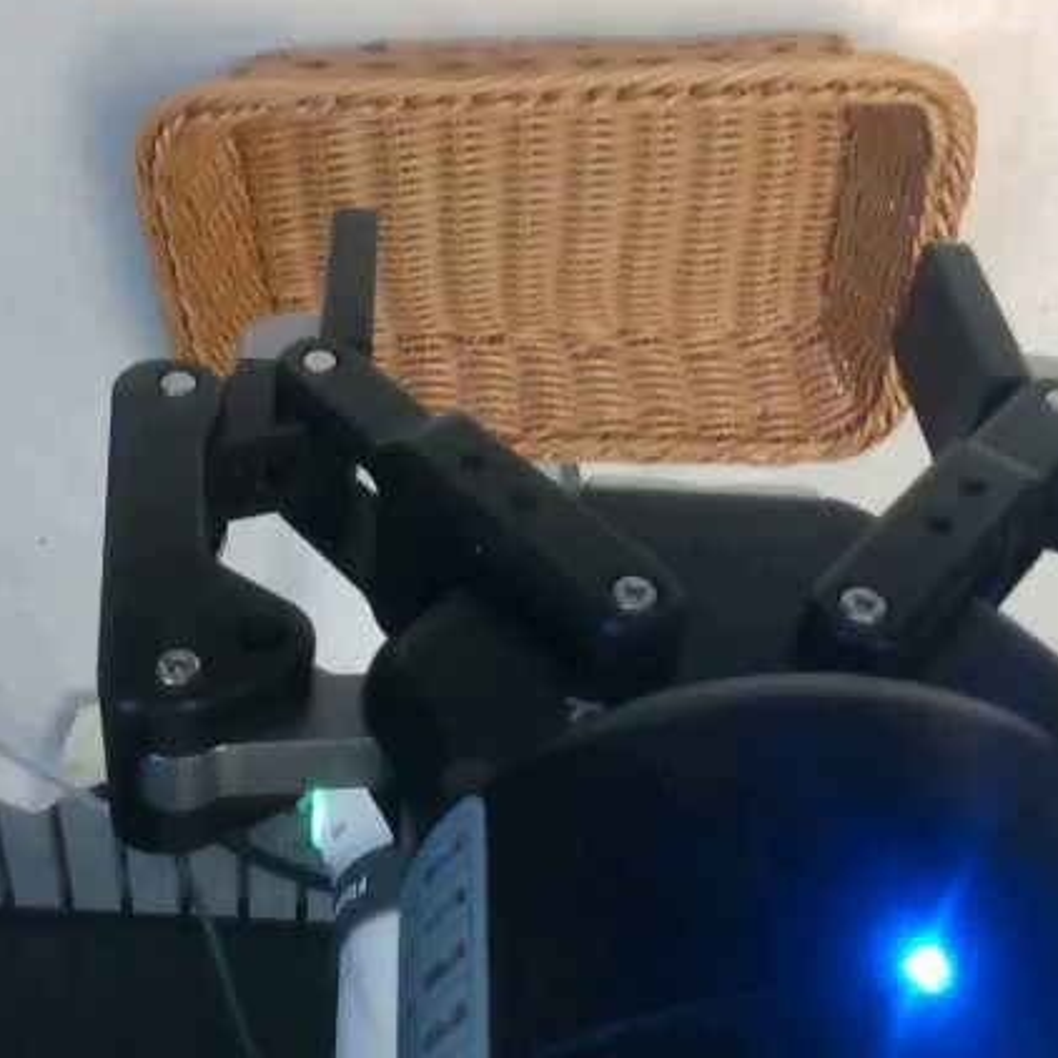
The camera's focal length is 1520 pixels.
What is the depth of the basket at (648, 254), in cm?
64.5
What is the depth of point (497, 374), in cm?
66.9
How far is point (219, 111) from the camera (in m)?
0.524
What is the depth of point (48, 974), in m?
1.060
